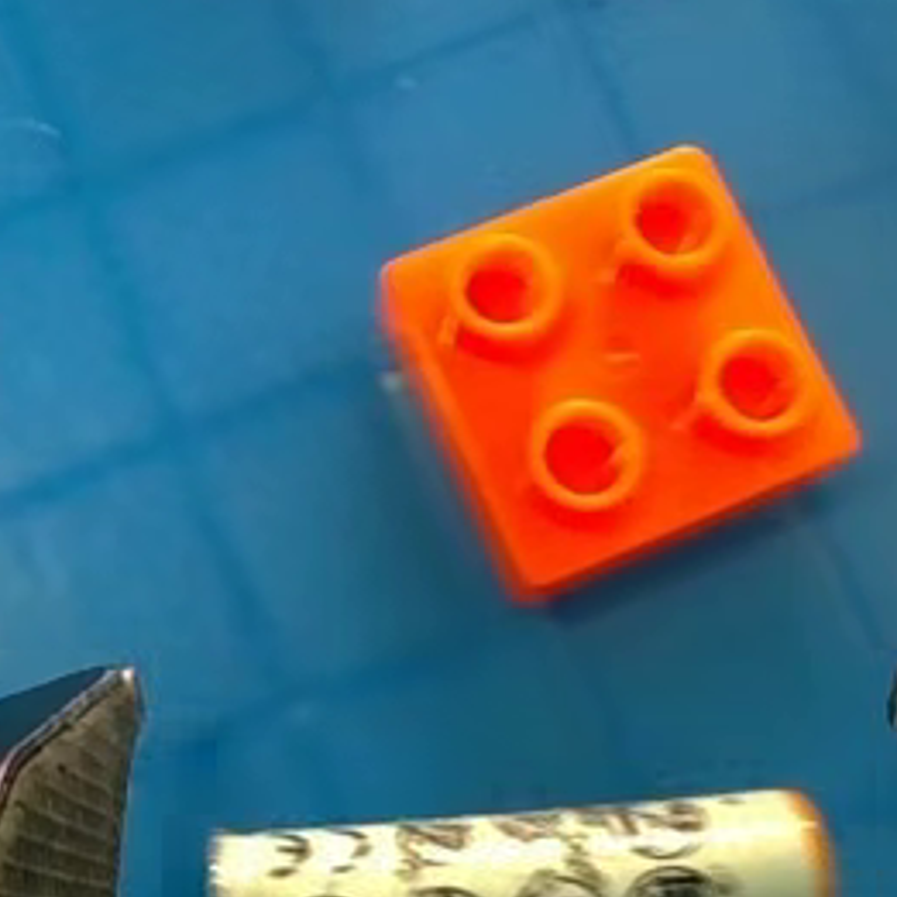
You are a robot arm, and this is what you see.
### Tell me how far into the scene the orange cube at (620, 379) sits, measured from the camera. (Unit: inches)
4.6

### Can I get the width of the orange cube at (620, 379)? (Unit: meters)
0.033

